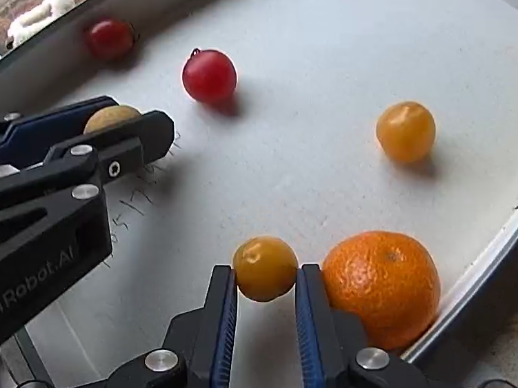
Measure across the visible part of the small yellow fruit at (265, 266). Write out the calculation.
Real size ≈ 1.8 cm
Opposite edges: (256, 237), (276, 297)
Size in pixels = sqrt((276 - 256)^2 + (297 - 237)^2) = 63 px
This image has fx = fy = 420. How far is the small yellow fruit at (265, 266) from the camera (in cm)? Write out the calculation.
Distance from the camera = focal length * real size / size in pixels = 420 * 1.8 / 63 = 12.0 cm
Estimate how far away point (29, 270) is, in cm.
7.5
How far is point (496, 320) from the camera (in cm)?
12.9
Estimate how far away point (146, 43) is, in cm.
21.2
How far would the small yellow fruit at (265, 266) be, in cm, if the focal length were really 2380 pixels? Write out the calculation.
Distance from the camera = focal length * real size / size in pixels = 2380 * 1.8 / 63 = 68.0 cm
